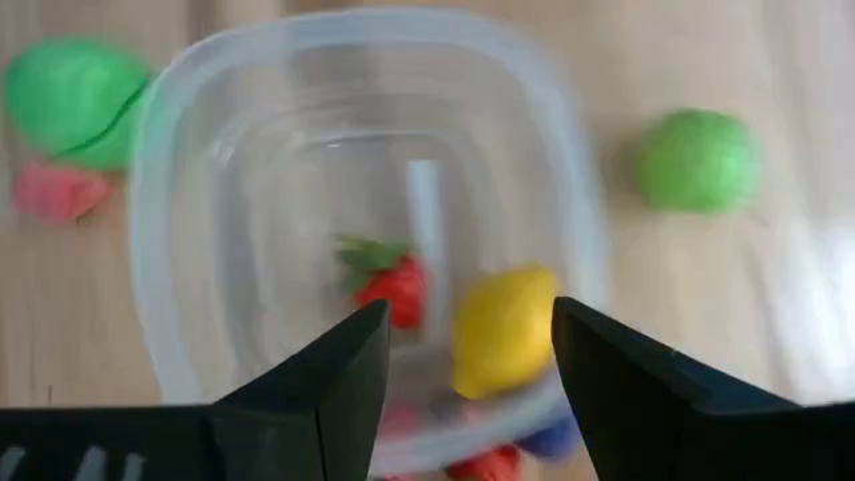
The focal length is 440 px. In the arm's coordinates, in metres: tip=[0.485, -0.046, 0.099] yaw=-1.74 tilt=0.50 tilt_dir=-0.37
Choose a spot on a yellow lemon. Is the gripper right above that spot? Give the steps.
Yellow lemon: at (501, 328)
Going straight down, the gripper lands at: (435, 308)
Offset right in the image: about 0.021 m
Offset up in the image: about -0.006 m
Image right, in the arm's axes = (cos(yaw), sin(yaw)) = (cos(-1.74), sin(-1.74)) = (-0.168, -0.986)
Image up, in the arm's axes = (-sin(yaw), cos(yaw)) = (0.986, -0.168)
Move = offset right * image right + offset up * image up = 0.021 * (-0.168, -0.986) + (-0.006) * (0.986, -0.168) = (-0.009, -0.020) m
Goal = tip + move = (0.485, -0.046) + (-0.009, -0.020) = (0.476, -0.066) m
Distance to move = sqrt((-0.009)^2 + (-0.020)^2) = 0.022 m
Lined up (within 0.02 m)? 0.022 >= 0.02, so no
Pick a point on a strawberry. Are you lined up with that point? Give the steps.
Strawberry: at (389, 289)
Going straight down, the gripper lands at: (435, 308)
Offset right in the image: about -0.022 m
Offset up in the image: about 0.008 m
Image right, in the arm's axes = (cos(yaw), sin(yaw)) = (cos(-1.74), sin(-1.74)) = (-0.168, -0.986)
Image up, in the arm's axes = (-sin(yaw), cos(yaw)) = (0.986, -0.168)
Move = offset right * image right + offset up * image up = -0.022 * (-0.168, -0.986) + 0.008 * (0.986, -0.168) = (0.012, 0.020) m
Goal = tip + move = (0.485, -0.046) + (0.012, 0.020) = (0.497, -0.026) m
Distance to move = sqrt(0.012^2 + 0.020^2) = 0.023 m
Lined up (within 0.02 m)? 0.023 >= 0.02, so no
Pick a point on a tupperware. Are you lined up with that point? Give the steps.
Tupperware: at (361, 229)
Going straight down, the gripper lands at: (435, 308)
Offset right in the image: about -0.035 m
Offset up in the image: about 0.038 m
Image right, in the arm's axes = (cos(yaw), sin(yaw)) = (cos(-1.74), sin(-1.74)) = (-0.168, -0.986)
Image up, in the arm's axes = (-sin(yaw), cos(yaw)) = (0.986, -0.168)
Move = offset right * image right + offset up * image up = -0.035 * (-0.168, -0.986) + 0.038 * (0.986, -0.168) = (0.043, 0.028) m
Goal = tip + move = (0.485, -0.046) + (0.043, 0.028) = (0.528, -0.018) m
Distance to move = sqrt(0.043^2 + 0.028^2) = 0.051 m
Lined up (within 0.02 m)? 0.051 >= 0.02, so no
